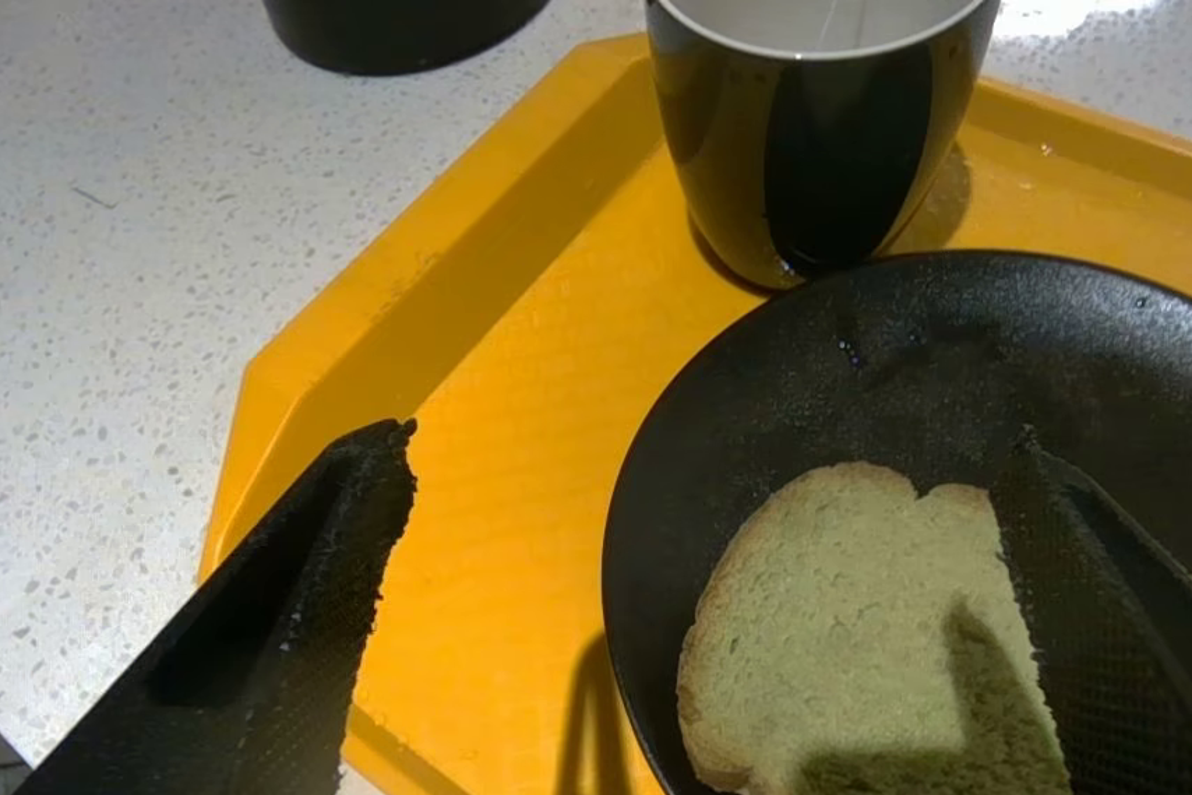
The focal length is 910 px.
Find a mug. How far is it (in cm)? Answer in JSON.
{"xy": [815, 88], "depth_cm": 21.1}
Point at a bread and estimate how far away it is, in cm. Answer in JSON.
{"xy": [859, 696], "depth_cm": 20.3}
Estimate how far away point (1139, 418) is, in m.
0.246
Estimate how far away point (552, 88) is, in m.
0.313
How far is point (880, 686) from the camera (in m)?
0.203
